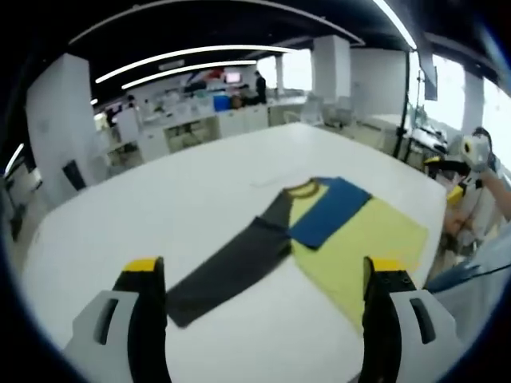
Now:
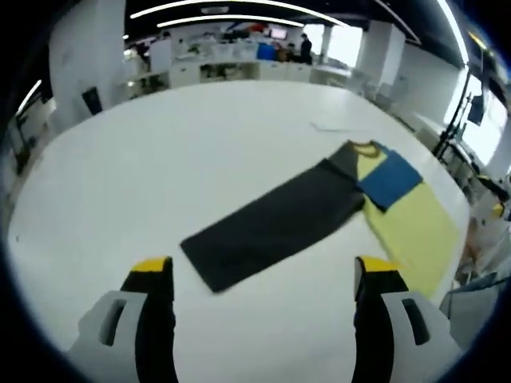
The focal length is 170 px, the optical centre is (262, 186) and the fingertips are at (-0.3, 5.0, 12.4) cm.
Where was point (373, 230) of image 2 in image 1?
[302, 270]
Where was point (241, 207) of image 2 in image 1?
[193, 271]
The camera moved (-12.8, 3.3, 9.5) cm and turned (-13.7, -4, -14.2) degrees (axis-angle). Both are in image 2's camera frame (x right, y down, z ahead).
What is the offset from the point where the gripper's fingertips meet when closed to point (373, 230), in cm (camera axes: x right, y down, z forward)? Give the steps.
Match in image 1: (302, 270)
Lens distortion: too large to triangulate
Depth ≈ 24.7 cm
Right of the camera ≈ 19.6 cm
Down from the camera ≈ 7.7 cm
From the fingertips = (right, down, depth) - fingertips = (19.6, 7.7, 24.7) - (-0.3, 5.0, 12.4) = (19.9, 2.7, 12.3) cm
Between the fingers? no
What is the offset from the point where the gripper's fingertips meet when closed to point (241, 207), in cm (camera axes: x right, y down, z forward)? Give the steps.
Match in image 1: (193, 271)
Lens distortion: too large to triangulate
Depth ≈ 25.9 cm
Right of the camera = (x - centre x) * depth / focal length = (241 - 262) * 25.9 / 170 = -3.2 cm
Down from the camera = (y - centre y) * depth / focal length = (207 - 186) * 25.9 / 170 = 3.2 cm
From the fingertips = (right, down, depth) - fingertips = (-3.2, 3.2, 25.9) - (-0.3, 5.0, 12.4) = (-2.9, -1.8, 13.5) cm
Between the fingers? no
